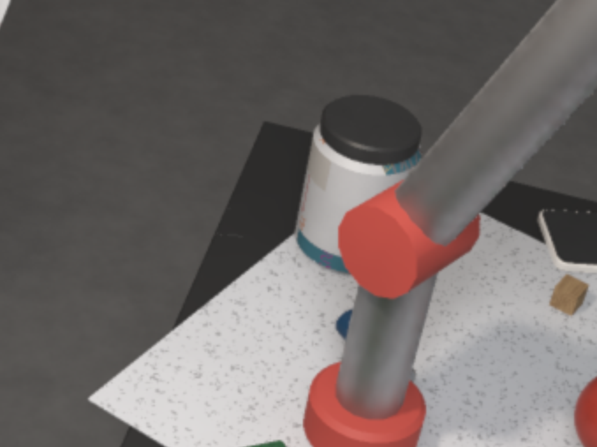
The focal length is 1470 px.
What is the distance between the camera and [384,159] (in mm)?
1058

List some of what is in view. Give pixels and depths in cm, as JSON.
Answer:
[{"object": "jar", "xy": [353, 168], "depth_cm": 106.1}]

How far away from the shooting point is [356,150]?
41.51 inches

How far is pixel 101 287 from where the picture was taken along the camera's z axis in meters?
2.33

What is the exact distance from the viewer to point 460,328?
109.1 cm

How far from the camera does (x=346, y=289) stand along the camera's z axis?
43.57 inches

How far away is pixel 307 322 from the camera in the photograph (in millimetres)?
1069

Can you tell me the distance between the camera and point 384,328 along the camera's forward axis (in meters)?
0.90
